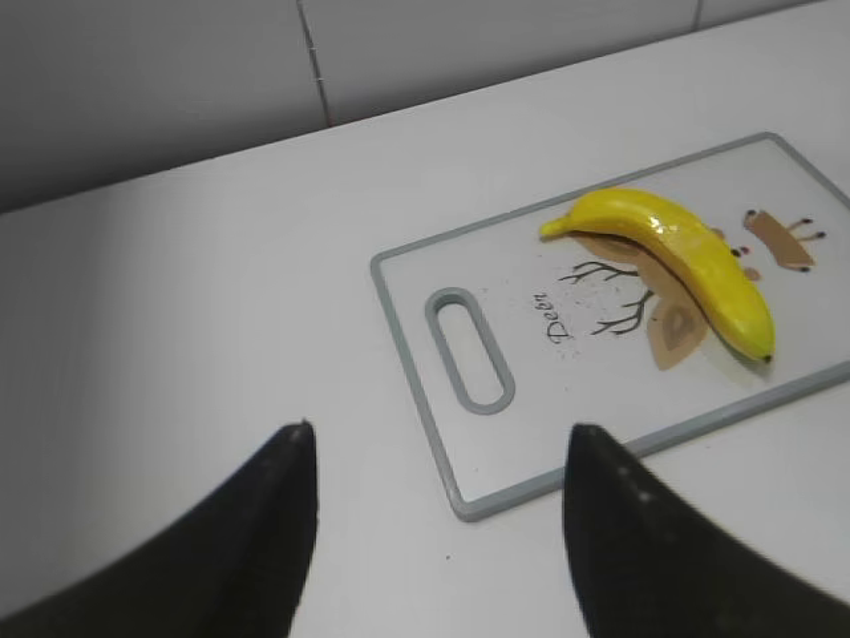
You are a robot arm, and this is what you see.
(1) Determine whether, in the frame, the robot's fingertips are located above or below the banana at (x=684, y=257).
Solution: Below
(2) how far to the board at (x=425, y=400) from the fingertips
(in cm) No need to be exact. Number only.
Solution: 33
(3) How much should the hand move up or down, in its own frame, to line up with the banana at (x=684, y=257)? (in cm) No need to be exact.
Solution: down: 6
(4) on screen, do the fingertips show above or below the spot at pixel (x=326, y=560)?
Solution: Above
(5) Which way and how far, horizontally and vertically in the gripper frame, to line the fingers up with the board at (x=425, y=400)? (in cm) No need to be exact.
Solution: left: 1, down: 15
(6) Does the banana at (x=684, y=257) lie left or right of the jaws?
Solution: right
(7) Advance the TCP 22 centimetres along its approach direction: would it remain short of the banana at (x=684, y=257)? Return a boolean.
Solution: True
